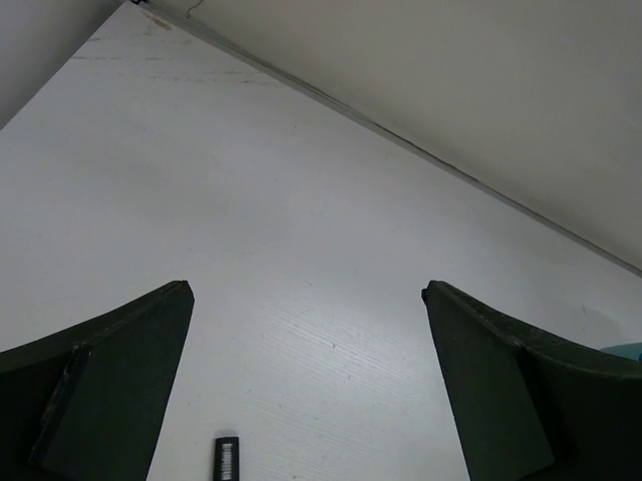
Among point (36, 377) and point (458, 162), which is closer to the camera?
point (36, 377)

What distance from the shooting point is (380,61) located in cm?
54.0

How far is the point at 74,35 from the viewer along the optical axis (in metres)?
0.523

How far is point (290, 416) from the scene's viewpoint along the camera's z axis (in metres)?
0.436

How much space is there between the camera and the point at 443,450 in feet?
1.564

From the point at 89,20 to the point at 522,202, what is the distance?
71.7 cm

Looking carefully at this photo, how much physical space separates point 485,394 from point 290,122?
52.7 centimetres

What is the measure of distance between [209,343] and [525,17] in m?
0.503

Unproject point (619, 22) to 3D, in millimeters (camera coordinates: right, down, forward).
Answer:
(307, -233, 405)

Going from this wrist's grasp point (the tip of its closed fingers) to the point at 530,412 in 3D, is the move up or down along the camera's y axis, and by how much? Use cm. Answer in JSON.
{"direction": "down", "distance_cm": 1.7}

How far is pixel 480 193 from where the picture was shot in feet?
2.111

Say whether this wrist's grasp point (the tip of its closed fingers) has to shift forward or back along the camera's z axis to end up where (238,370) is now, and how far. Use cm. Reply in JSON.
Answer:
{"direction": "forward", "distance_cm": 28.5}

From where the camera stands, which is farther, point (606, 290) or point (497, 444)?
point (606, 290)

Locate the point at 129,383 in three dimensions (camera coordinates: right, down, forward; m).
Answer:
(-0.052, 0.036, 0.103)

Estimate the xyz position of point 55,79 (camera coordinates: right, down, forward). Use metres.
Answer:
(-0.332, -0.206, 0.480)

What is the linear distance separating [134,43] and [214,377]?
458mm

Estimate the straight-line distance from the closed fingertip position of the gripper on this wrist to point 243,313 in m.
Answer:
0.327

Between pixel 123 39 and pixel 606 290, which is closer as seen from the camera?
pixel 123 39

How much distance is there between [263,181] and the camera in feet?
1.721

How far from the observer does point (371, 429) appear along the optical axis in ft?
1.505

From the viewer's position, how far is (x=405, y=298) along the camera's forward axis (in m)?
0.533

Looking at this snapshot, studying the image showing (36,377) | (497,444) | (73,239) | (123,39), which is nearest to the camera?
(36,377)

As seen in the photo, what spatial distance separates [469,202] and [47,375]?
0.632 metres

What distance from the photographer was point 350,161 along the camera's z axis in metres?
0.581

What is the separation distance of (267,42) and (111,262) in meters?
0.381

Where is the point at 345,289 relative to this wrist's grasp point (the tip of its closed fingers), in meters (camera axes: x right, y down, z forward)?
(0.034, 0.039, 0.360)

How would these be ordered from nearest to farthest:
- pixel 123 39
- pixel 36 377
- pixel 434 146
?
pixel 36 377 < pixel 123 39 < pixel 434 146
